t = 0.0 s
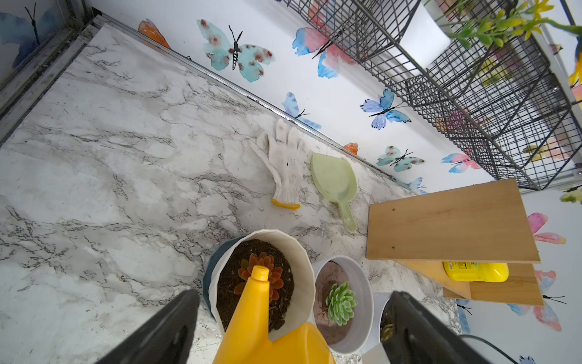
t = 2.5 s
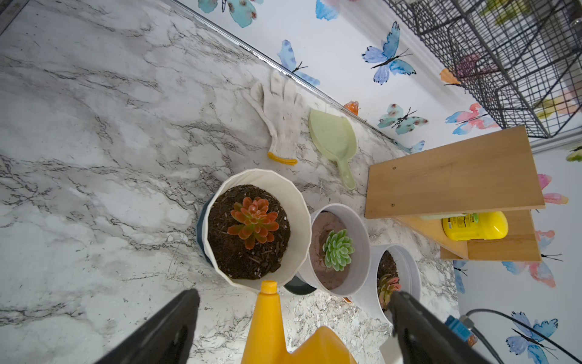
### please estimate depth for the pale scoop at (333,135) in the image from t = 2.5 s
53.4 centimetres

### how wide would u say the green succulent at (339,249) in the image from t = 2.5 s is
5.0 centimetres

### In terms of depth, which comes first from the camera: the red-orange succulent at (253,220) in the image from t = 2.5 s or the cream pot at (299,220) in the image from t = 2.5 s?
The red-orange succulent

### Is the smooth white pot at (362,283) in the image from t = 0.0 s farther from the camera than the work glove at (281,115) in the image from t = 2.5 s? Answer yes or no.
No

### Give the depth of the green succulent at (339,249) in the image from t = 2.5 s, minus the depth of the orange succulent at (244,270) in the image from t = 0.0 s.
4.3 centimetres

